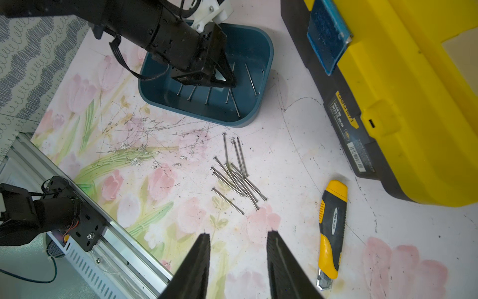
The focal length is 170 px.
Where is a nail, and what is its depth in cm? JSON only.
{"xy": [214, 190], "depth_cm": 32.4}
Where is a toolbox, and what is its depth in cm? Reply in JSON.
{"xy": [399, 90], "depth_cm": 13.2}
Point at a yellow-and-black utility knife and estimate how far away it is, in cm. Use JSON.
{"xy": [332, 212], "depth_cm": 25.6}
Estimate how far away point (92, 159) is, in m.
0.409
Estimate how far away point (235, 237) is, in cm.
30.5
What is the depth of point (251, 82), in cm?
33.5
